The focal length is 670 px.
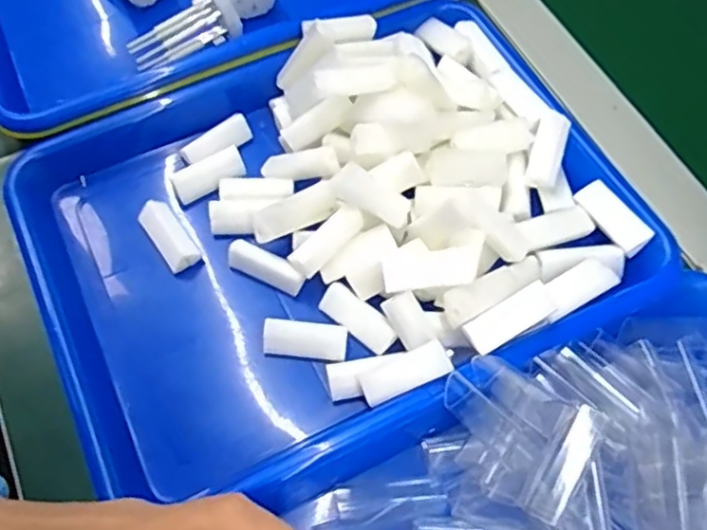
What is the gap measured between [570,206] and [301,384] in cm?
18.9

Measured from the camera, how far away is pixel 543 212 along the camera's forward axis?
1.323ft

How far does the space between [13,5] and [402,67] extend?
0.330 metres

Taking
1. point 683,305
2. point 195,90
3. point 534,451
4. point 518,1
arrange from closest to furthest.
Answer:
1. point 534,451
2. point 683,305
3. point 195,90
4. point 518,1

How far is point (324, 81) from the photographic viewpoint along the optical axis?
14.82 inches

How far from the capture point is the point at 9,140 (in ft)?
1.384

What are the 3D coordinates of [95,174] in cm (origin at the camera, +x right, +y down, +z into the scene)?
(-16.6, -5.8, 41.8)

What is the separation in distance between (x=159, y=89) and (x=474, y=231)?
0.218m

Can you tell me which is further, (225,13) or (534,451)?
(225,13)

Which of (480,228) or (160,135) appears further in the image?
(160,135)

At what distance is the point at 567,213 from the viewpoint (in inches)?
15.83

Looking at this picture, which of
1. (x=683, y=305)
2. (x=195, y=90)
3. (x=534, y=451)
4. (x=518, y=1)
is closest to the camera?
(x=534, y=451)

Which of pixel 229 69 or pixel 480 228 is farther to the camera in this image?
pixel 229 69

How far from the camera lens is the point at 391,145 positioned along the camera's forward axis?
1.267ft

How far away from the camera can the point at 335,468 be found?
0.334 meters

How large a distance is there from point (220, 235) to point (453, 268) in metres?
0.142

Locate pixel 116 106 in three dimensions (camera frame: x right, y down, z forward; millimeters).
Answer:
(-150, -101, 414)

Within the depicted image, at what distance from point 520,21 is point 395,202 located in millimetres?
778

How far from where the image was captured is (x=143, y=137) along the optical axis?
0.424 m

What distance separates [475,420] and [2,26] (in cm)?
44.6

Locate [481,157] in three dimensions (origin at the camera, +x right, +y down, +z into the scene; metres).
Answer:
(0.075, -0.063, 0.398)

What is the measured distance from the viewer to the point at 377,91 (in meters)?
0.388

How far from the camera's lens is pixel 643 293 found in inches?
14.64
